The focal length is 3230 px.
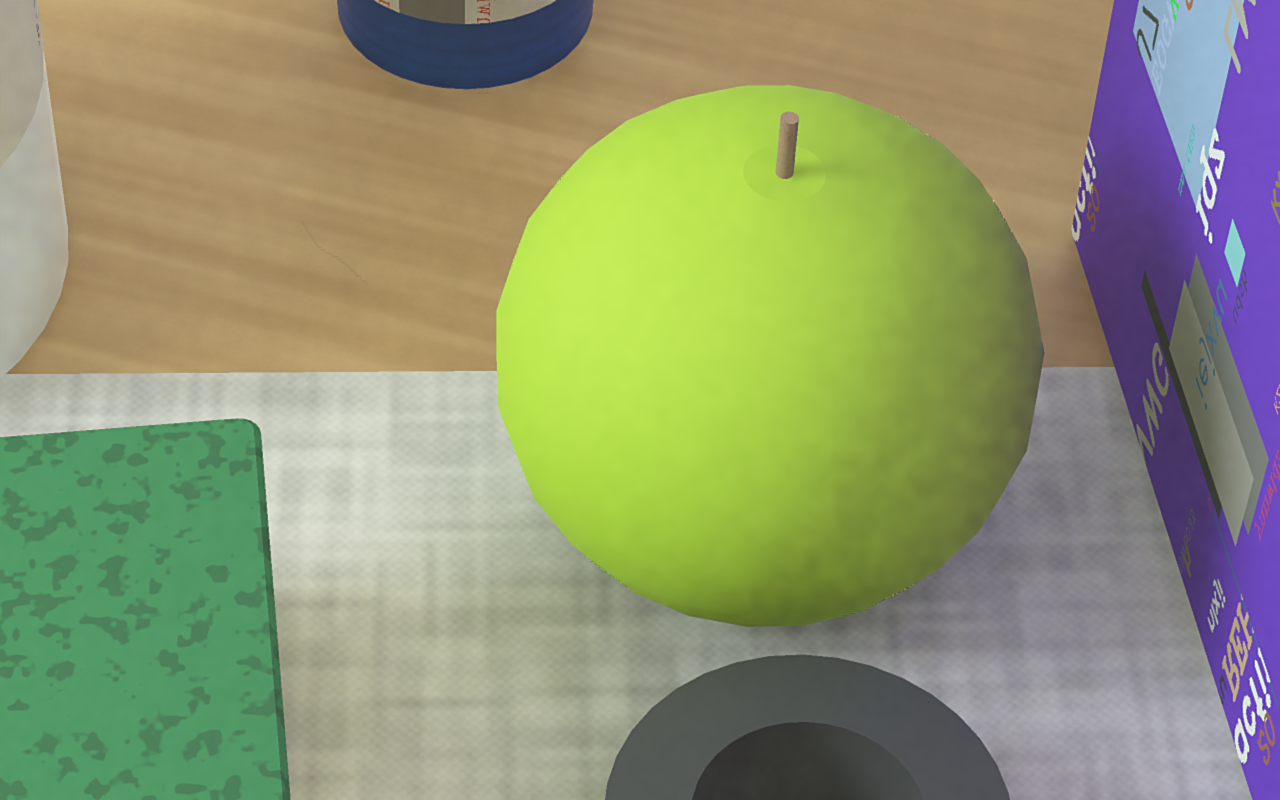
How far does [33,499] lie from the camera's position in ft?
1.448

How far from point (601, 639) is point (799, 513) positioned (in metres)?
0.054

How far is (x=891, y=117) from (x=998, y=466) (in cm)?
5.2

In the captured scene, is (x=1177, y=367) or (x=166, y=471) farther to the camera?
(x=1177, y=367)

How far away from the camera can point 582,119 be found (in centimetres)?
55.5

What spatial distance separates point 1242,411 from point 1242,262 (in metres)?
0.021

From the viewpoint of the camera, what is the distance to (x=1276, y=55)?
1.395ft

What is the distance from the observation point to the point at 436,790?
0.459m

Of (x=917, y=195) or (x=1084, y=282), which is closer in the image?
(x=917, y=195)

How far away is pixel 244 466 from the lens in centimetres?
44.7

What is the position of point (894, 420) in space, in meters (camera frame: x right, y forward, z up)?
(0.034, 0.434, -0.003)

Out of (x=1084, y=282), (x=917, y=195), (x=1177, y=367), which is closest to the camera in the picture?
(x=917, y=195)

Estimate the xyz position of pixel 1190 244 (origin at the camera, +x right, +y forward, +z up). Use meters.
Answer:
(0.080, 0.471, 0.023)

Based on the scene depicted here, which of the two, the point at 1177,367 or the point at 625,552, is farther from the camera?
the point at 1177,367

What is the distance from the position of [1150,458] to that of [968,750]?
3.05 inches

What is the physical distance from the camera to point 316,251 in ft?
1.744

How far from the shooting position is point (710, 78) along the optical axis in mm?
563

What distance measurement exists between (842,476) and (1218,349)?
6.4cm

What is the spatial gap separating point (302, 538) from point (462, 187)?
8.1 centimetres

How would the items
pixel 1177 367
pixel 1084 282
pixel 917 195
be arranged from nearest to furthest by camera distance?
1. pixel 917 195
2. pixel 1177 367
3. pixel 1084 282

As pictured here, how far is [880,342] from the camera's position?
17.01 inches

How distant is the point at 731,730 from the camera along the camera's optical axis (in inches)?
17.50

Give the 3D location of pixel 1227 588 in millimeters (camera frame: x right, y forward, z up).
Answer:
(85, 466, -27)
